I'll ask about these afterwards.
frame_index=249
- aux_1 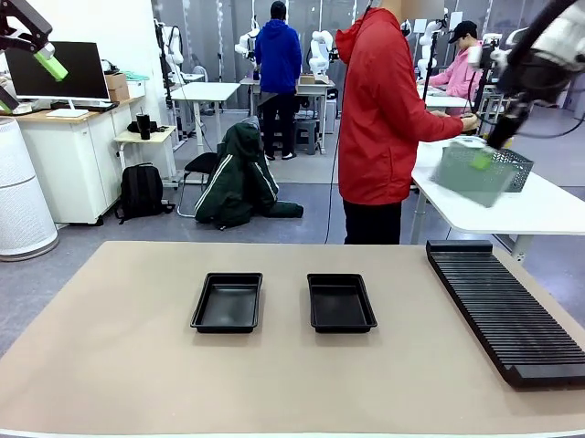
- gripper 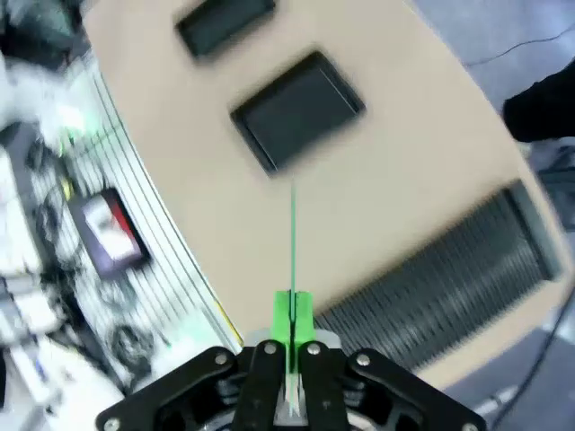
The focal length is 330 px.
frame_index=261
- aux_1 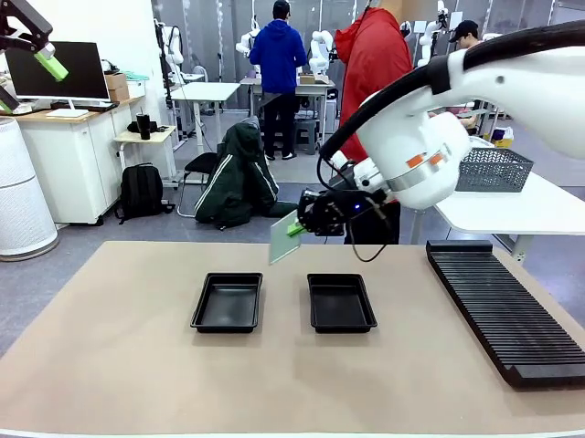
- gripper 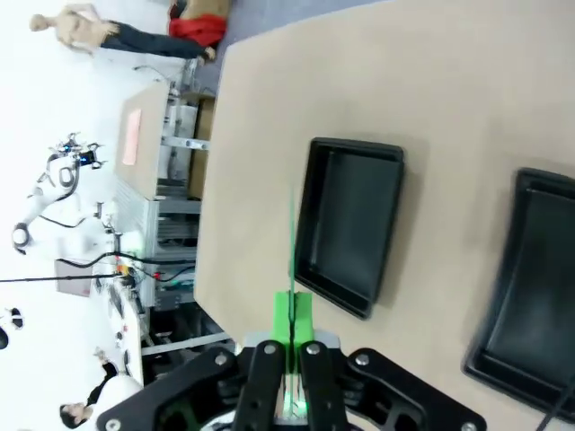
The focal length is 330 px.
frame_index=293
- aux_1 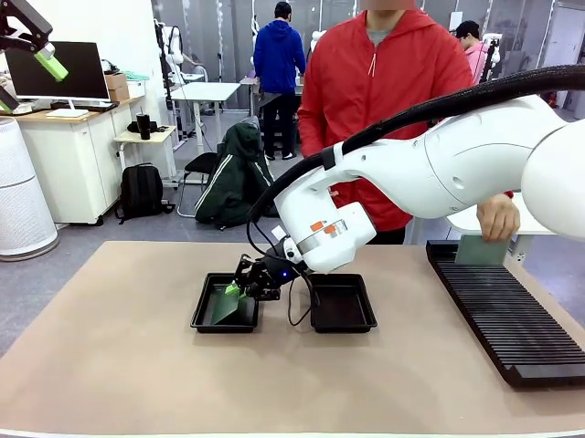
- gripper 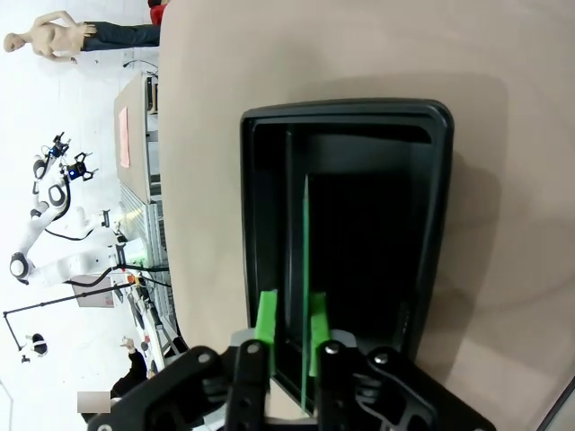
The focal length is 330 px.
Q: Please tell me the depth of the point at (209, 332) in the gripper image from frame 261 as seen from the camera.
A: 225.3 centimeters
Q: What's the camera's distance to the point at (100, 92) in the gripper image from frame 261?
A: 244.6 centimeters
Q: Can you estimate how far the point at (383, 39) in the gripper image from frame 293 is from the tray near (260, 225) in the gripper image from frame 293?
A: 13.7 centimeters
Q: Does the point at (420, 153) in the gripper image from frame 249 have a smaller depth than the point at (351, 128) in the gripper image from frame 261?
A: no
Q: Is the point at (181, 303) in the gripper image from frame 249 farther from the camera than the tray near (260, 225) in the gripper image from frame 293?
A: yes
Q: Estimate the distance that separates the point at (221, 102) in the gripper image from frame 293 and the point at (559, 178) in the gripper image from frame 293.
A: 27.3 centimeters
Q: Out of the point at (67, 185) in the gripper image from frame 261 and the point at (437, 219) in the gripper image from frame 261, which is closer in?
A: the point at (437, 219) in the gripper image from frame 261
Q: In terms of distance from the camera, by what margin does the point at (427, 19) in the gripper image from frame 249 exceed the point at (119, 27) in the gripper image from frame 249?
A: 61.4 centimeters
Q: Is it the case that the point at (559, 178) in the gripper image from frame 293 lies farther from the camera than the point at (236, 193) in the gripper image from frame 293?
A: no
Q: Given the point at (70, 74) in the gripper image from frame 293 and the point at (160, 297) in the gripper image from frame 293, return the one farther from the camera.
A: the point at (70, 74) in the gripper image from frame 293
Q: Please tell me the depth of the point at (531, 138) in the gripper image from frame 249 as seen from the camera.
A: 99.5 centimeters
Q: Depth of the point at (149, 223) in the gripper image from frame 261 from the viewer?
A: 155.0 centimeters
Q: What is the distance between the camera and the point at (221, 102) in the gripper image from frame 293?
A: 28.4 centimeters
